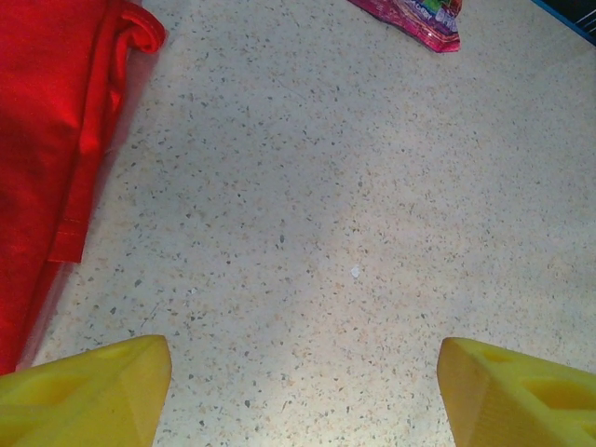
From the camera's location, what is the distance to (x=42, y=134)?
6.72 inches

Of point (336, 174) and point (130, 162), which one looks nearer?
point (130, 162)

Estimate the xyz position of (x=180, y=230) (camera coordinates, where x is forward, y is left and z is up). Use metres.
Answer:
(0.220, 0.072, -0.005)

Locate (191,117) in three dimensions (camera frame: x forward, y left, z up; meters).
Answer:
(0.238, 0.070, 0.069)

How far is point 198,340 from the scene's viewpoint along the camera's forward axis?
0.212m

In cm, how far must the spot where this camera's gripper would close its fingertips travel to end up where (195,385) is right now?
14.0

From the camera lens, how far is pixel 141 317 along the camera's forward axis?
20.0 centimetres

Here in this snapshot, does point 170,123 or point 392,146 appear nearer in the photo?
point 170,123

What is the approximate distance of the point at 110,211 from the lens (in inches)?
8.05

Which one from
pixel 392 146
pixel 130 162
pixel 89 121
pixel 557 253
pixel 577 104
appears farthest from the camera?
pixel 577 104

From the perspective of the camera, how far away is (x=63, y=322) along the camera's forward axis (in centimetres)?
18.4

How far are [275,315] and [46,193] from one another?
144 mm

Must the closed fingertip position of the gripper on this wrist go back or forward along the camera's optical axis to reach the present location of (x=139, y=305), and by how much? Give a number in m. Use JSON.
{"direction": "forward", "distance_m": 0.108}

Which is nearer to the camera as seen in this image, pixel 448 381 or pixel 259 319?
pixel 448 381

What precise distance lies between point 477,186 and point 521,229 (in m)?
0.073

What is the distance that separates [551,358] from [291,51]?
0.379 m

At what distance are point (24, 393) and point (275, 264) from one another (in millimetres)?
181

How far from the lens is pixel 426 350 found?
28.6 centimetres

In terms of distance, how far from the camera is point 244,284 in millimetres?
231

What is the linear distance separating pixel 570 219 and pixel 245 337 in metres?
0.417

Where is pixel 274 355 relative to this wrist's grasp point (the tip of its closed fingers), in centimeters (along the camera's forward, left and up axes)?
(13.7, 1.6, -5.0)

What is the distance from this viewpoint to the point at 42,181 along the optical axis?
16.8 cm

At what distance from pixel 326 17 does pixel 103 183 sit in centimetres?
23.4

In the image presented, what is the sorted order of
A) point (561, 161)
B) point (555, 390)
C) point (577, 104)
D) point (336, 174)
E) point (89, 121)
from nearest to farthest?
1. point (555, 390)
2. point (89, 121)
3. point (336, 174)
4. point (561, 161)
5. point (577, 104)

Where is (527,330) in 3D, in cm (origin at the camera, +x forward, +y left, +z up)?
(34.8, -22.2, -10.4)

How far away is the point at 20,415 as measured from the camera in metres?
0.058

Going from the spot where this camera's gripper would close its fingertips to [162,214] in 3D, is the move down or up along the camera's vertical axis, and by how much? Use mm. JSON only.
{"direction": "up", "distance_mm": 39}
